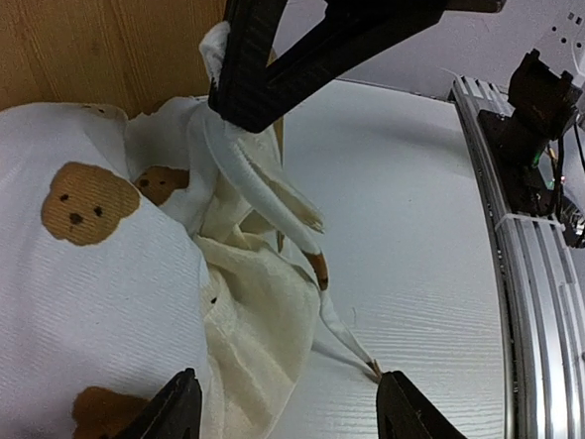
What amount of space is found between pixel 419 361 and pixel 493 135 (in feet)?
1.129

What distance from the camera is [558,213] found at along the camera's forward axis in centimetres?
34.4

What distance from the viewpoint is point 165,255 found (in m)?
0.116

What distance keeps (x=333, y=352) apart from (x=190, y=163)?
0.192 meters

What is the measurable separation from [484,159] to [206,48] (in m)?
0.428

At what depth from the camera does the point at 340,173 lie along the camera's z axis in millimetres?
382

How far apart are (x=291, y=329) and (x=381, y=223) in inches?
8.13

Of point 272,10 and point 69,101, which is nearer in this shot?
point 272,10

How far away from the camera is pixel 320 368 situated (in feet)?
0.829

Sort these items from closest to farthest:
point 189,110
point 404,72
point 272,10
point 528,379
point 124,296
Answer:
point 272,10
point 124,296
point 189,110
point 528,379
point 404,72

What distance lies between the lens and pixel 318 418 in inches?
8.96

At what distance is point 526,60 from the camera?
0.297 m

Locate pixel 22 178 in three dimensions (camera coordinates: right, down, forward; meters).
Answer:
(-0.114, -0.017, 0.110)

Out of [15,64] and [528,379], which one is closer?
[15,64]

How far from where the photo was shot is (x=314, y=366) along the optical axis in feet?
0.830

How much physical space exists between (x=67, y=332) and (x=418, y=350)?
10.32 inches

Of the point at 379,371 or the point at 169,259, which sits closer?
the point at 169,259

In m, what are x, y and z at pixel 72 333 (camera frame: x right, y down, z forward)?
(-0.067, 0.035, 0.085)

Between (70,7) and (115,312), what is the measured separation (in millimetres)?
215

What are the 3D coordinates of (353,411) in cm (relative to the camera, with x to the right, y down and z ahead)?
(4.7, 15.0, 23.1)

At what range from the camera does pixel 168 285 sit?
0.368 ft

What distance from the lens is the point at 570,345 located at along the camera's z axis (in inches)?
9.54

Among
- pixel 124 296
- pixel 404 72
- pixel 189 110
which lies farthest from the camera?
pixel 404 72
